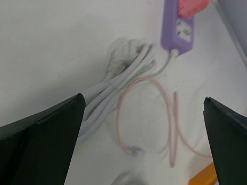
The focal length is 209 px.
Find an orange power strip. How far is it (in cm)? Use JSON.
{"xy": [205, 181], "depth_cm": 31.0}
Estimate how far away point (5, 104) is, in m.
0.197
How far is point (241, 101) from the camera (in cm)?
47.2
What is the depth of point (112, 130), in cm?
26.0
